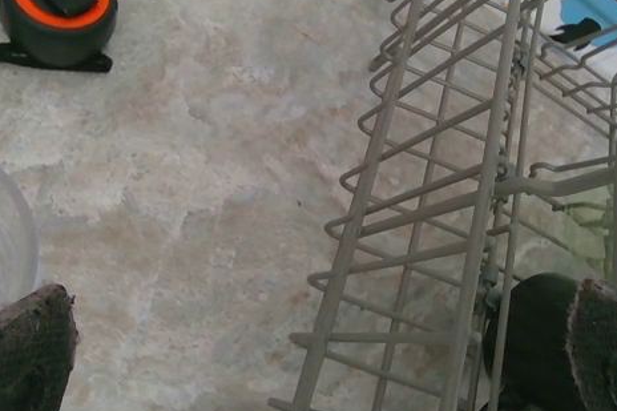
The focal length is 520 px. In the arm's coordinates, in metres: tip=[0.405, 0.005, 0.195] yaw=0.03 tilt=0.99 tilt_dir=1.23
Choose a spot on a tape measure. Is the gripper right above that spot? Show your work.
Tape measure: at (60, 11)
Spot straight below the gripper: (132, 342)
Offset right in the image ≈ -0.061 m
Offset up in the image ≈ 0.146 m
Image right, in the arm's axes = (cos(yaw), sin(yaw)) = (cos(0.03), sin(0.03)) = (1.000, 0.030)
Image up, in the arm's axes = (-sin(yaw), cos(yaw)) = (-0.030, 1.000)
Move = offset right × image right + offset up × image up = -0.061 × (1.000, 0.030) + 0.146 × (-0.030, 1.000) = (-0.065, 0.144) m
Goal = tip + move = (0.405, 0.005) + (-0.065, 0.144) = (0.340, 0.149) m
Length of the move = √((-0.065)² + 0.144²) = 0.158 m
Lined up (within 0.02 m)? 0.158 ≥ 0.02, so no
